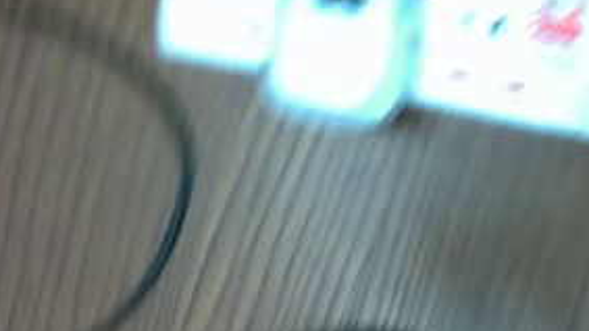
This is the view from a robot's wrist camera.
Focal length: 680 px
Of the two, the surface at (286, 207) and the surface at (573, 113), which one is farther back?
The surface at (286, 207)
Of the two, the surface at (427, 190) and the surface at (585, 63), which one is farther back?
The surface at (427, 190)
